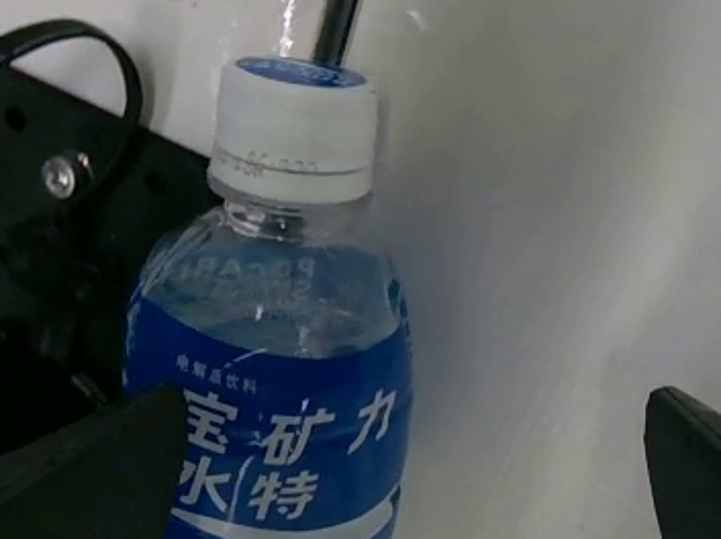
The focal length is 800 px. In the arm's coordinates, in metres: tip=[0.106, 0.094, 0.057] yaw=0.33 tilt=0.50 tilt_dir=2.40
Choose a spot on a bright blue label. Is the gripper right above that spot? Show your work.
Bright blue label: pixel (295, 452)
Spot straight below the gripper: (472, 294)
Gap right in the image ≈ -0.019 m
Gap up in the image ≈ -0.007 m
Image right, in the arm's axes = (cos(yaw), sin(yaw)) = (cos(0.33), sin(0.33)) = (0.946, 0.324)
Image up, in the arm's axes = (-sin(yaw), cos(yaw)) = (-0.324, 0.946)
Move = gap right × image right + gap up × image up = -0.019 × (0.946, 0.324) + (-0.007) × (-0.324, 0.946) = (-0.016, -0.013) m
Goal = tip + move = (0.106, 0.094) + (-0.016, -0.013) = (0.090, 0.081) m
Distance to move = √((-0.016)² + (-0.013)²) = 0.021 m
Lined up (within 0.02 m)? 0.021 ≥ 0.02, so no
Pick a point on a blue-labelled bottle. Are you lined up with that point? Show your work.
Blue-labelled bottle: pixel (268, 309)
Spot straight below the gripper: (472, 294)
Gap right in the image ≈ -0.025 m
Gap up in the image ≈ 0.018 m
Image right, in the arm's axes = (cos(yaw), sin(yaw)) = (cos(0.33), sin(0.33)) = (0.946, 0.324)
Image up, in the arm's axes = (-sin(yaw), cos(yaw)) = (-0.324, 0.946)
Move = gap right × image right + gap up × image up = -0.025 × (0.946, 0.324) + 0.018 × (-0.324, 0.946) = (-0.029, 0.009) m
Goal = tip + move = (0.106, 0.094) + (-0.029, 0.009) = (0.077, 0.103) m
Distance to move = √((-0.029)² + 0.009²) = 0.030 m
Lined up (within 0.02 m)? 0.030 ≥ 0.02, so no
